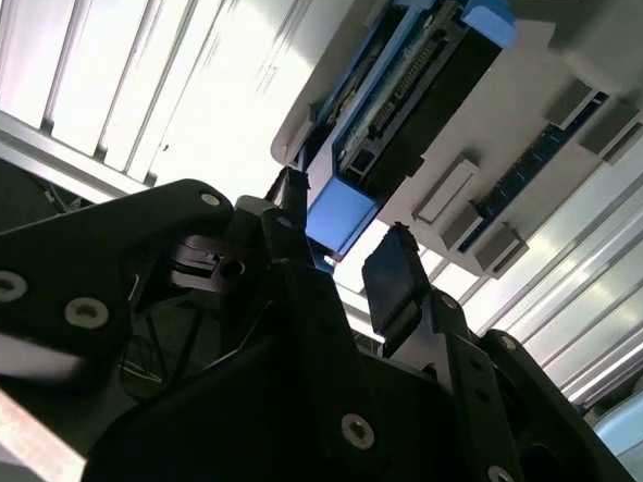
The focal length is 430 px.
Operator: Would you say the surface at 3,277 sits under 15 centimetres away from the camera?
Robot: Yes
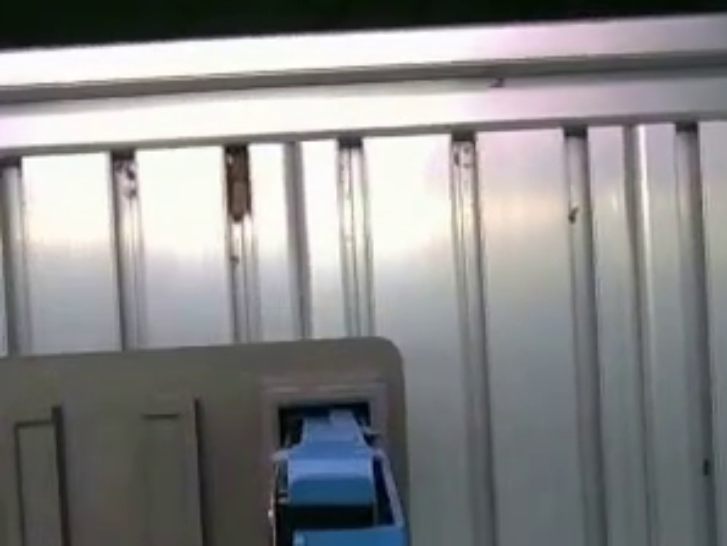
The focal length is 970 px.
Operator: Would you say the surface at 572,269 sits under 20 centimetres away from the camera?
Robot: No
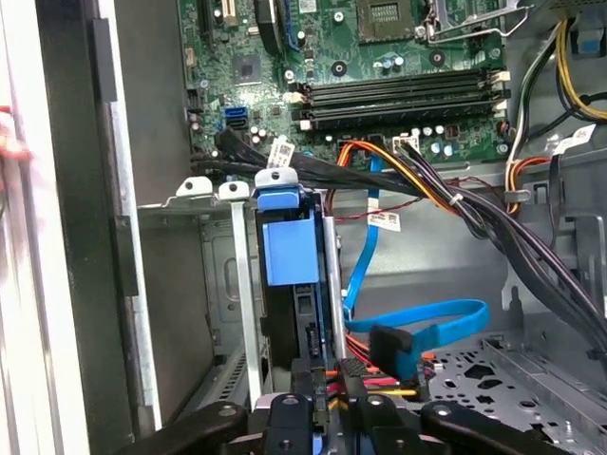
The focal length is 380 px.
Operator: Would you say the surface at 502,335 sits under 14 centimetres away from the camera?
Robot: No
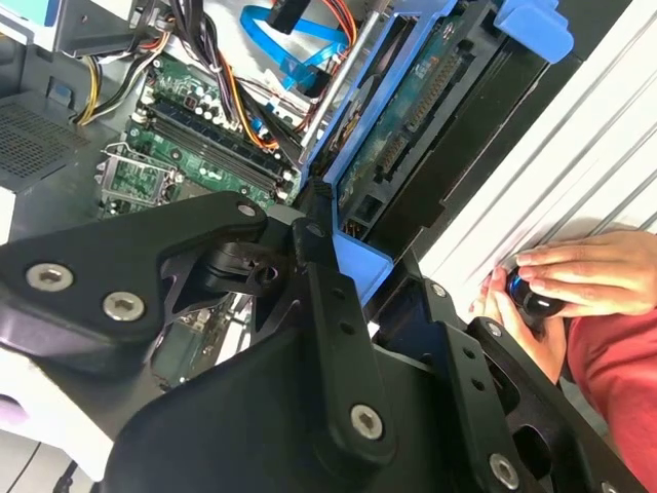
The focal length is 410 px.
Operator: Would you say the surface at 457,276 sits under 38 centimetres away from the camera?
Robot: No
